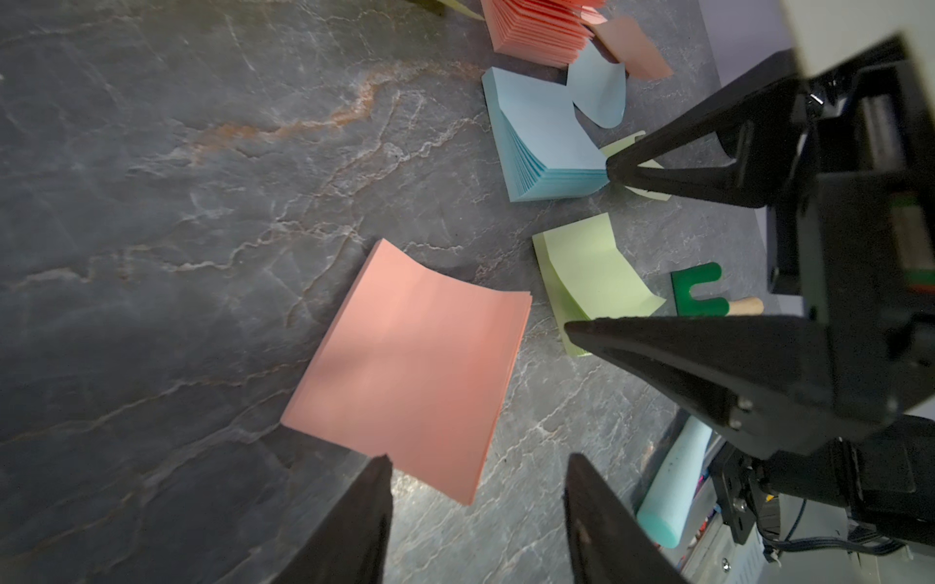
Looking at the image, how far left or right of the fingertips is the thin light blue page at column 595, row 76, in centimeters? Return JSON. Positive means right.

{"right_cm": 10.7}

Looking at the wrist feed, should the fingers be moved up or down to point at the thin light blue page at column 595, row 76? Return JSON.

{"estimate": "up"}

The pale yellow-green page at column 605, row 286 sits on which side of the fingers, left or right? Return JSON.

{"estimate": "right"}

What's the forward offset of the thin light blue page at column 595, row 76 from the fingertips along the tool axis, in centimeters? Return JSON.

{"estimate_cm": 26.5}

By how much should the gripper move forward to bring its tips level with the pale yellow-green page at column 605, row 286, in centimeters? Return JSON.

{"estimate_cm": 12.5}

